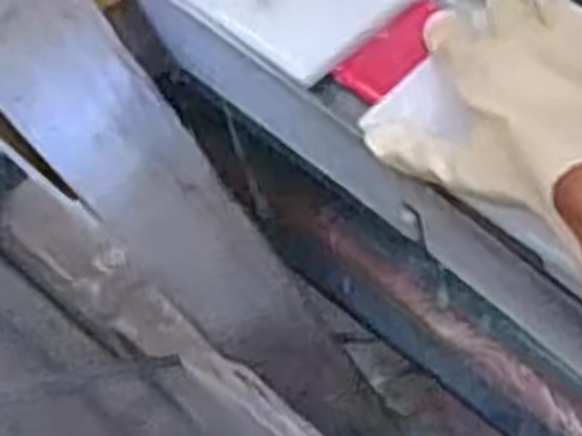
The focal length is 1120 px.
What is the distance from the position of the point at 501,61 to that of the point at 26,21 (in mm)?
228

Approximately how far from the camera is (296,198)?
749mm

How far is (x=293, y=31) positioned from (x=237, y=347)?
23.4 cm

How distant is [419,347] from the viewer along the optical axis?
767 millimetres

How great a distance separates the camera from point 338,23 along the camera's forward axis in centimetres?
58.1

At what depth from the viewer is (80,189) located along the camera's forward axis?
61.4cm

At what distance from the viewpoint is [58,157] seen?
0.600 meters

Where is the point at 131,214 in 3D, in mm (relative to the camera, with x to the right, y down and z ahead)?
(-86, -1, 633)

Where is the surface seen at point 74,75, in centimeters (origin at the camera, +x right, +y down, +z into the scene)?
(-10.6, -7.0, 57.7)

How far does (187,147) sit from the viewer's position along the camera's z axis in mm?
638

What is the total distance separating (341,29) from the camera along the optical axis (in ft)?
1.906

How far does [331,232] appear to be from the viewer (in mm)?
751

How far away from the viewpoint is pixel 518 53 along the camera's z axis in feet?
1.521

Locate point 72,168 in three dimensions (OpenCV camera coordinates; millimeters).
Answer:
(-113, -25, 606)

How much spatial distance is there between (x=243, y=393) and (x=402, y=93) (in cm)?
22.3
